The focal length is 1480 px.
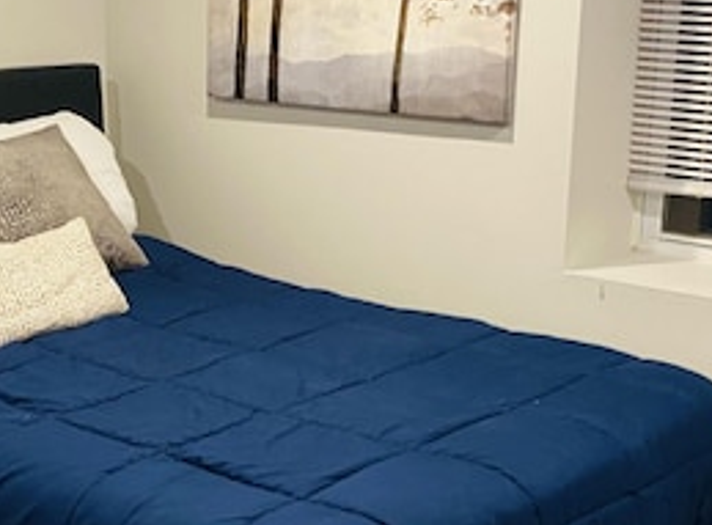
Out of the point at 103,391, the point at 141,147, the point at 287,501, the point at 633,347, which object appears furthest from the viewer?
the point at 141,147

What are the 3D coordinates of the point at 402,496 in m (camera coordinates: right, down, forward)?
(0.07, 0.37, 2.35)

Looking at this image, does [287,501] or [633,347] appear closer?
[287,501]

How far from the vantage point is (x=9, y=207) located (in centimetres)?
333

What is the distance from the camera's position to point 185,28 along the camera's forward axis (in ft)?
13.5

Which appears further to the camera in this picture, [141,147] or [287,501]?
[141,147]

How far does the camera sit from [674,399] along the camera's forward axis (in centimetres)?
295

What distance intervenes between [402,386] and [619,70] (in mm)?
1081

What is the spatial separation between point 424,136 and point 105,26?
46.0 inches

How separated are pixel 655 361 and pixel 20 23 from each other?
1977mm

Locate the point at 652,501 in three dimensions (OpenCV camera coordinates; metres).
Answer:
(0.54, 0.44, 2.76)

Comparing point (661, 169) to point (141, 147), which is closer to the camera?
point (661, 169)

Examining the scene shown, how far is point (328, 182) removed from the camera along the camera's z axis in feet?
12.8

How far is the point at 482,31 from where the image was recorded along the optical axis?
3516mm

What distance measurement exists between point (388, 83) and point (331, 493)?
156 centimetres

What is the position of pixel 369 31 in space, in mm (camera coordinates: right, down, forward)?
(28, -559, 3695)

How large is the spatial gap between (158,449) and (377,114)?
57.7 inches

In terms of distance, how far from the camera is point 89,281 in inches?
129

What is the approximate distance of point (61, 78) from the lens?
410cm

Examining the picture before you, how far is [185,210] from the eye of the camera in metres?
4.24

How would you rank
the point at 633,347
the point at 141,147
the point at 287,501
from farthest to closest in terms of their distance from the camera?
1. the point at 141,147
2. the point at 633,347
3. the point at 287,501

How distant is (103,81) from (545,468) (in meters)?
2.28

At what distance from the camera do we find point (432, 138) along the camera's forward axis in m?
3.68
